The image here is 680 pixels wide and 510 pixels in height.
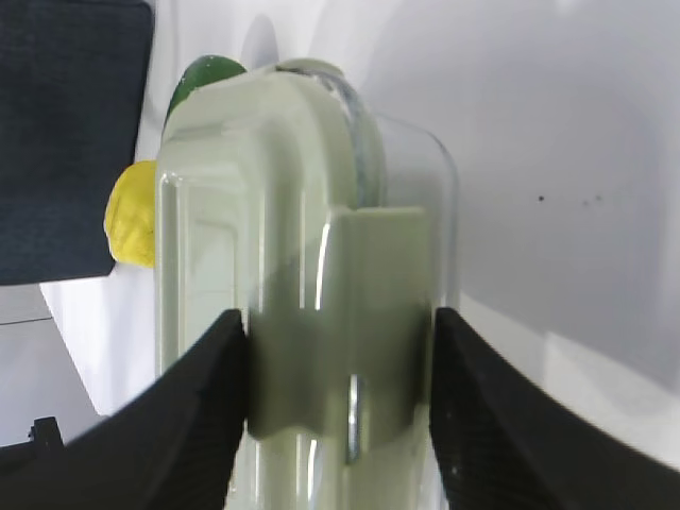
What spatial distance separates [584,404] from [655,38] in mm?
79

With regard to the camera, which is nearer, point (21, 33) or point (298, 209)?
point (298, 209)

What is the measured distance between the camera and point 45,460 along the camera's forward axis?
68 millimetres

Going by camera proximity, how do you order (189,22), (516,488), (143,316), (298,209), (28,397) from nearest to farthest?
(516,488) < (298,209) < (189,22) < (143,316) < (28,397)

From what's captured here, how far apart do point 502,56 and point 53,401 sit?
140.3cm

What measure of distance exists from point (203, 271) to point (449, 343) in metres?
0.063

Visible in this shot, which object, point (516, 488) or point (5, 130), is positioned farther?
point (5, 130)

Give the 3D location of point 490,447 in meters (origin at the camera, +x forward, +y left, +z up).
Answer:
(0.082, -0.023, -0.033)

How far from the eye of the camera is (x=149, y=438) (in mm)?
72

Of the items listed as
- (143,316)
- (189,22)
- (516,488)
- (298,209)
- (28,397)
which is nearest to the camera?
(516,488)

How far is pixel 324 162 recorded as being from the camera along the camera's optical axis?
94 mm

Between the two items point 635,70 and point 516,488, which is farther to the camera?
point 635,70

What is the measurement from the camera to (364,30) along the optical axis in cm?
16.4

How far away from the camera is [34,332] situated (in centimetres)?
124.8

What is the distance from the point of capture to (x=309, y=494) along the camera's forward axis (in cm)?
10.1

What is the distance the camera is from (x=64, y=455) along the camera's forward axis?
0.223 ft

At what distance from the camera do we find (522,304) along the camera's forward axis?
5.08 inches

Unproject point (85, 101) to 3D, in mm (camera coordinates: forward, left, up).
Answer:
(329, 161, 84)

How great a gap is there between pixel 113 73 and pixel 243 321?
288 millimetres

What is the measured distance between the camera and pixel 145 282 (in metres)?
0.362

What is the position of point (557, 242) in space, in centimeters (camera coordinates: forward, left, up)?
(11.9, -4.9, -0.2)

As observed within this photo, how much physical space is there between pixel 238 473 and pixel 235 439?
0.016 meters

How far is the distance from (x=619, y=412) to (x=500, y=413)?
0.053 m
